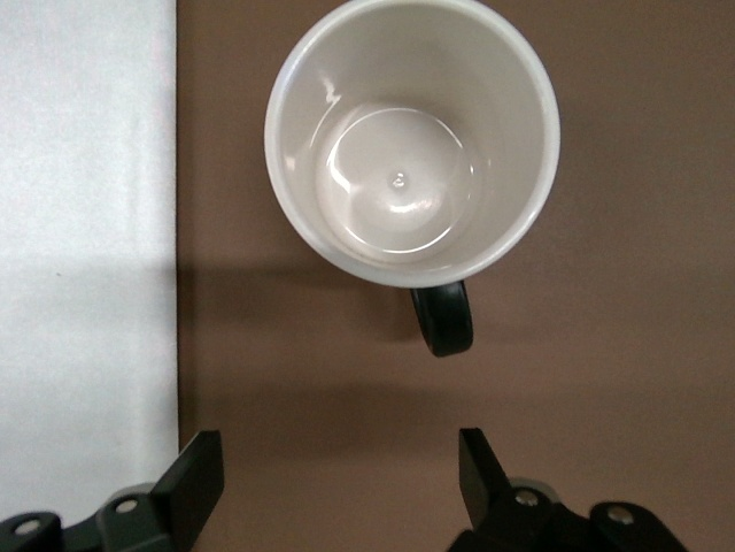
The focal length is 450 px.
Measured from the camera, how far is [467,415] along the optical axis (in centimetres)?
23.4

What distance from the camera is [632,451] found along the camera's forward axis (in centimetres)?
23.3

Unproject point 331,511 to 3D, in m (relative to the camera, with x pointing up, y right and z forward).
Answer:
(-0.126, -0.021, 0.238)

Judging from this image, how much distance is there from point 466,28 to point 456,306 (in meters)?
0.097

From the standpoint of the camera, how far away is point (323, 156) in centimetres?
21.9

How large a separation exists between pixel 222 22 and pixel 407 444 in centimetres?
23.9

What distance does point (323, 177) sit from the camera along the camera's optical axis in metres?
0.219

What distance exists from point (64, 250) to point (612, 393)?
0.976ft

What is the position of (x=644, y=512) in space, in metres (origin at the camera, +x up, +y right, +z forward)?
(-0.052, 0.061, 0.098)

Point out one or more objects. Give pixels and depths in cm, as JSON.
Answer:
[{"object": "mug", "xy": [411, 138], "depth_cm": 22.3}]

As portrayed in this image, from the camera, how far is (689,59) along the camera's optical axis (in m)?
0.222

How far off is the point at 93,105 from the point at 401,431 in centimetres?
23.3

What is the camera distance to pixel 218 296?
0.233 m

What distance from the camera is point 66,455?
9.32 inches

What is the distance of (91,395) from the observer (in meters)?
0.235
